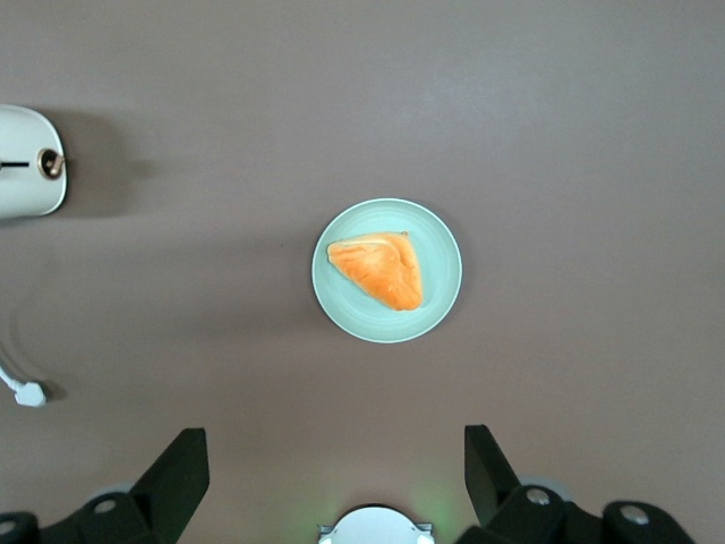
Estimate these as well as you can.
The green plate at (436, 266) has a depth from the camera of 59.6 centimeters.
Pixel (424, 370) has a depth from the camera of 64.4 centimeters.
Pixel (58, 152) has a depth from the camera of 55.7 centimeters.
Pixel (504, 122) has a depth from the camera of 55.9 centimeters.
